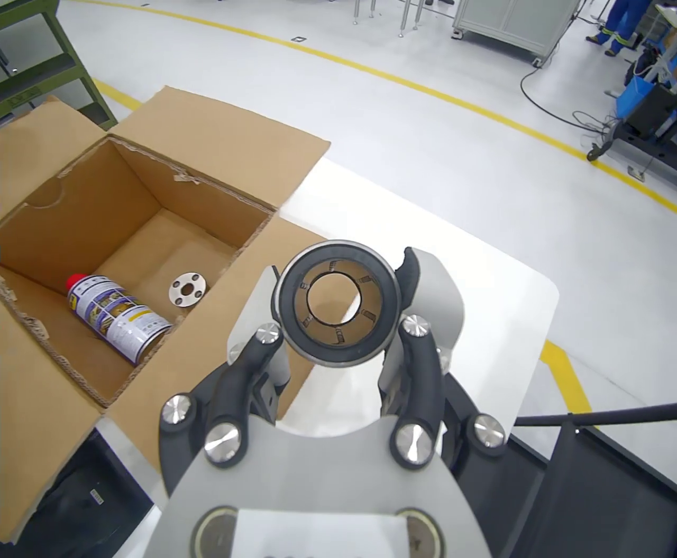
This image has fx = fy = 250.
Of the can at (117, 317) and the disc at (186, 289), which sits deeper in the scene? Answer in a sentence.
Between the disc at (186, 289) and the can at (117, 317), the one that lies farther from the camera is the disc.

Of the spot at pixel (165, 18) and the spot at pixel (246, 77), which sits deeper in the scene? Answer in a sentence.
Between the spot at pixel (246, 77) and the spot at pixel (165, 18), the one that lies farther from the camera is the spot at pixel (165, 18).

Of the spot at pixel (257, 238) and the spot at pixel (327, 195), which sits deeper in the scene? Answer in a sentence.
Between the spot at pixel (327, 195) and the spot at pixel (257, 238), the one that lies farther from the camera is the spot at pixel (327, 195).

Of the spot at pixel (496, 286) and the spot at pixel (409, 49), which sits deeper in the scene? Answer in a sentence.
Between the spot at pixel (409, 49) and the spot at pixel (496, 286), the one that lies farther from the camera is the spot at pixel (409, 49).

Say the depth of the spot at pixel (547, 494). Round it. Answer in a sentence.
In camera coordinates, the spot at pixel (547, 494) has a depth of 43 cm.

